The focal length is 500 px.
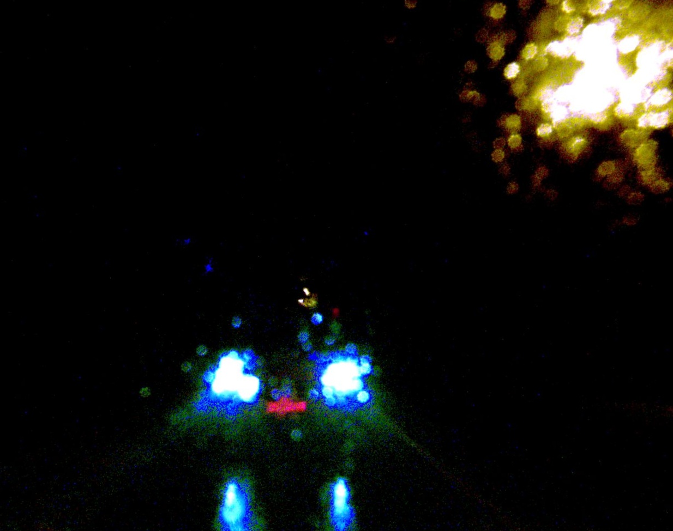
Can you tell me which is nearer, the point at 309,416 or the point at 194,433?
the point at 309,416

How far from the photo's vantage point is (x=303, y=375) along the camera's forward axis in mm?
6377

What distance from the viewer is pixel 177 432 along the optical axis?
7.23m

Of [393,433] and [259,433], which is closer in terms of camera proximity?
[259,433]

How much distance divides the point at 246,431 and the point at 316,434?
1.39 metres

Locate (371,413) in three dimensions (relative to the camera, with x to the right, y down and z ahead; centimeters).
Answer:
(64, 267, 881)

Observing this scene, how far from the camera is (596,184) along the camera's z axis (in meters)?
12.8

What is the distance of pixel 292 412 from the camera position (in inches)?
236

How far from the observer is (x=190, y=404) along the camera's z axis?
993cm

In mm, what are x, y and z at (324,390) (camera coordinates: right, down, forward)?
(-143, 1602, 6272)

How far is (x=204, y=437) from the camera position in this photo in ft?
23.2

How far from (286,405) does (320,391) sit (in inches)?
20.2

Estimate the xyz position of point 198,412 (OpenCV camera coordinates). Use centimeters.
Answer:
(-270, 286, 929)

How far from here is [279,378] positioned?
6.27 meters

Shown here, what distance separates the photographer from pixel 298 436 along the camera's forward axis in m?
6.02

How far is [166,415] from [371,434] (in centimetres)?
406

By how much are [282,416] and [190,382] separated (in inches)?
342

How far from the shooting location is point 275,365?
6.83 meters

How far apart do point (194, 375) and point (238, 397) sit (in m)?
10.1

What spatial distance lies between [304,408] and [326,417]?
0.30m
